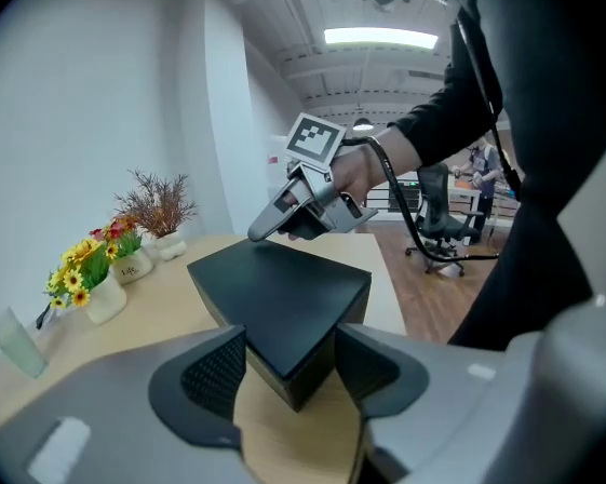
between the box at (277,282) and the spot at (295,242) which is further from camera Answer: spot at (295,242)
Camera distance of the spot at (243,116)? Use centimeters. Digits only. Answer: 99.8
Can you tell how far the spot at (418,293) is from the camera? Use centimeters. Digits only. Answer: 125.0
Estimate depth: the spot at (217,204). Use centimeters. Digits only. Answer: 94.3
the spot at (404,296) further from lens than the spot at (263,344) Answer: yes
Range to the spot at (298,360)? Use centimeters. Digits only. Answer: 8.3
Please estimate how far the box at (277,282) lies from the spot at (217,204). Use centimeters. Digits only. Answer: 100.0
